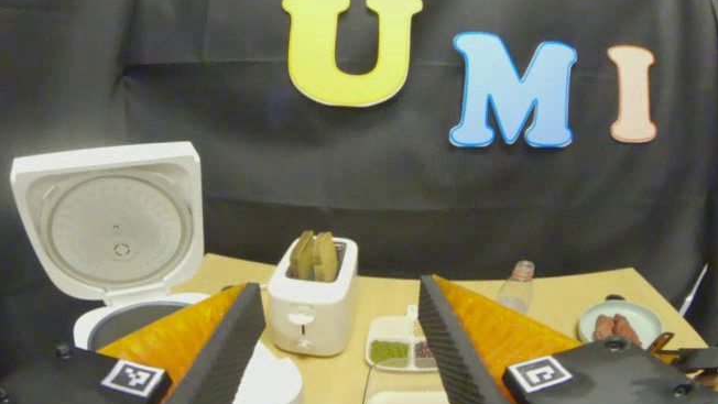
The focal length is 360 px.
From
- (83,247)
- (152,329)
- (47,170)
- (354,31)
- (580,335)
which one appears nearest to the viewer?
(152,329)

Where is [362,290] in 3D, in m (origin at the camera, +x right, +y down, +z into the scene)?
(0.012, 0.261, 0.886)

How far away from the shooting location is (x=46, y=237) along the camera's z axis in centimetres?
32.8

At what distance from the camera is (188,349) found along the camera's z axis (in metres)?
0.098

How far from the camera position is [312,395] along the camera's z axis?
21.17 inches

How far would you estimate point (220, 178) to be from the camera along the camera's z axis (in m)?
0.969

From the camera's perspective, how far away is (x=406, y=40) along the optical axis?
0.791 m

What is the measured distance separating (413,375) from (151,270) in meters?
0.498

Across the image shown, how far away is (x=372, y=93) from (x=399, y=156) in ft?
0.658

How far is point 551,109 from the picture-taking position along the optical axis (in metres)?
0.818

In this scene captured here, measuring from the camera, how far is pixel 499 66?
0.789m

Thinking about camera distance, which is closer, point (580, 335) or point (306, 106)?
point (580, 335)

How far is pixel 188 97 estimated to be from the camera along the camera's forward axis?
2.910 feet

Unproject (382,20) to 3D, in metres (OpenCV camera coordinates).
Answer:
(0.068, -0.516, 0.776)

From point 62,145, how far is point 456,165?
43.65 inches

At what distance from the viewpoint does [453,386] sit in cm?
10.1

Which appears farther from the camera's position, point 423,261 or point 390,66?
point 423,261

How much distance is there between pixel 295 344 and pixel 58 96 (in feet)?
3.066

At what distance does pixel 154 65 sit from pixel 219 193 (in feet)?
1.621

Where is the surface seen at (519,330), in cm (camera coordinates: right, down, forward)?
(5.5, 5.4, 10.7)

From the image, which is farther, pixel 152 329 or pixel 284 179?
pixel 284 179

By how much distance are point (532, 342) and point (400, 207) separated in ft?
2.839

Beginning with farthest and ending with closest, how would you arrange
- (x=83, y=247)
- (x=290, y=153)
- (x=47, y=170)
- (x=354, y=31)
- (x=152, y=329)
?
(x=290, y=153) > (x=354, y=31) > (x=83, y=247) > (x=47, y=170) > (x=152, y=329)
